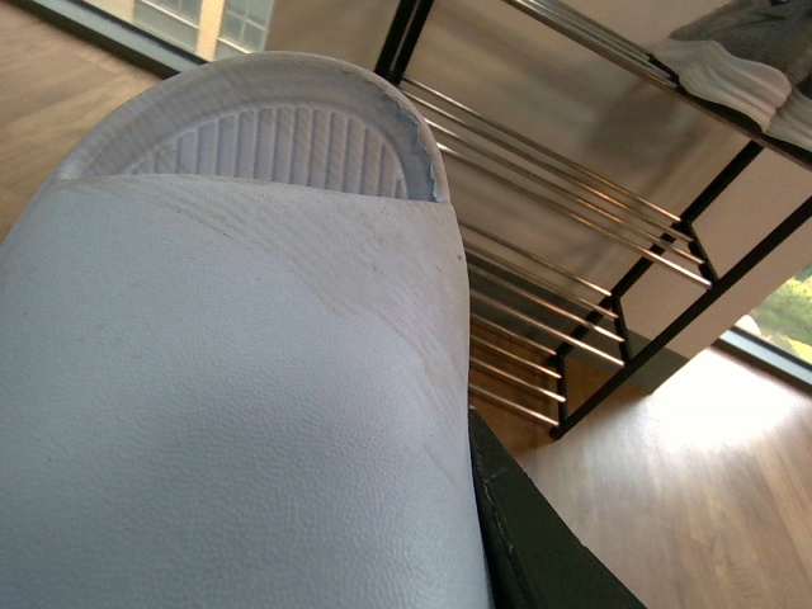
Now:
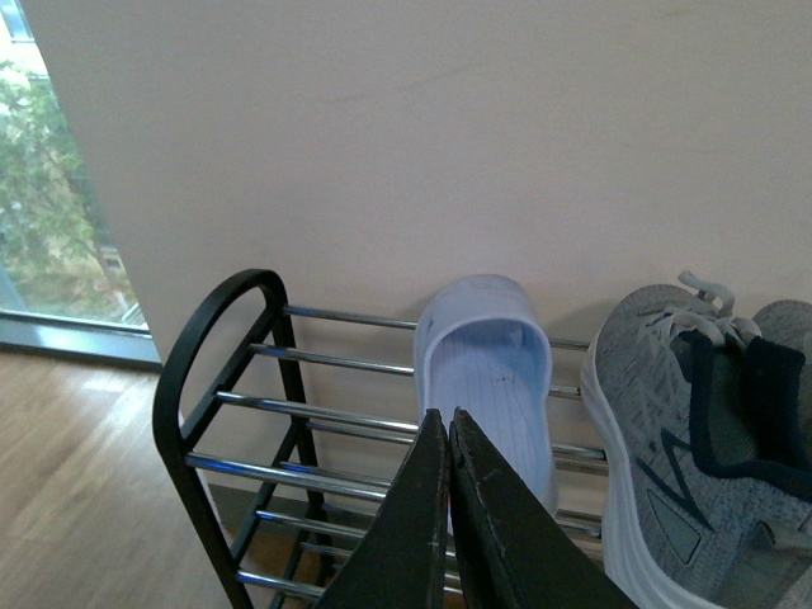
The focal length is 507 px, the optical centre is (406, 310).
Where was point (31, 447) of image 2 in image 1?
out of view
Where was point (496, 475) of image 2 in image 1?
on the gripper
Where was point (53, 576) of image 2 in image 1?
out of view
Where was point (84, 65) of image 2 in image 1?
out of view
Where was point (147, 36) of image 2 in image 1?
out of view
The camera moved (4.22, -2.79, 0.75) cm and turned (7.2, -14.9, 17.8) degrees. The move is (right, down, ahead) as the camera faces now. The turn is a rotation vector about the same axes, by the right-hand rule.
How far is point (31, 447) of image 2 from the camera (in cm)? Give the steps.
Same point in image 1: out of view, so can't triangulate
Estimated depth ~ 106.7 cm
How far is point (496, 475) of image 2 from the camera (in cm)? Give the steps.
Same point in image 1: it moves with the camera, so can't triangulate
Estimated depth ~ 7.8 cm
